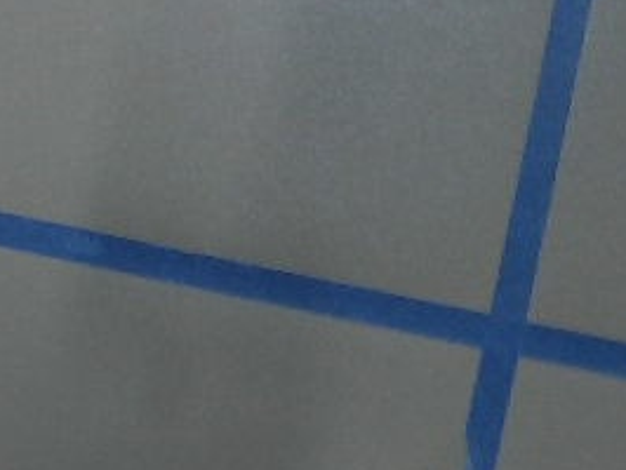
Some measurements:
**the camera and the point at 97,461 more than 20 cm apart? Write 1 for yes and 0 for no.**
1

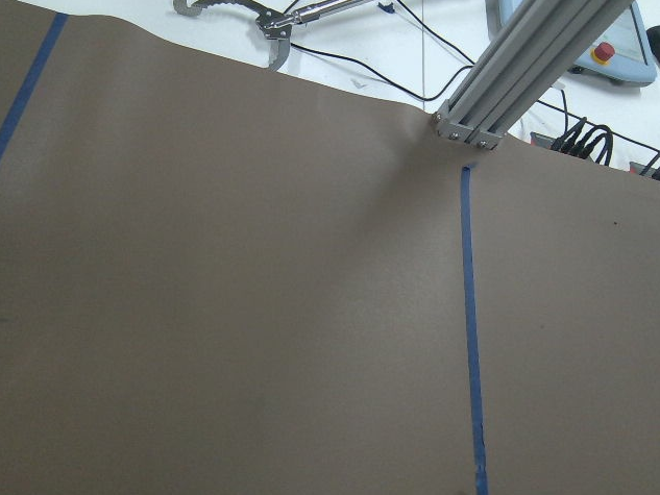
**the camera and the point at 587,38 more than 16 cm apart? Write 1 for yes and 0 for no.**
1

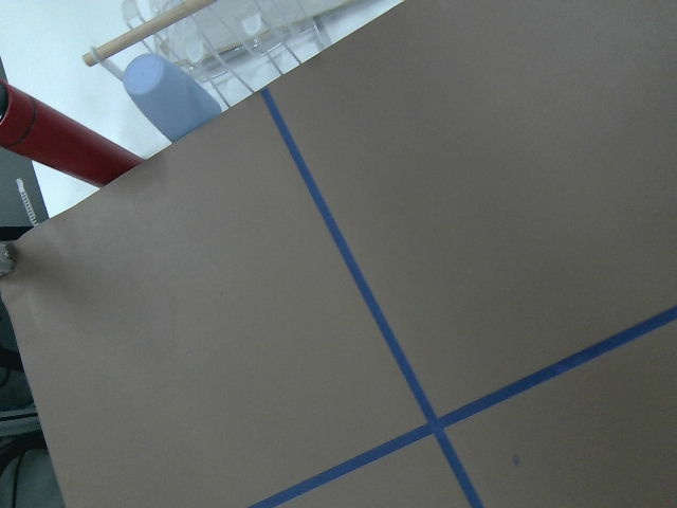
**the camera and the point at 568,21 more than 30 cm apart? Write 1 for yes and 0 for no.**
1

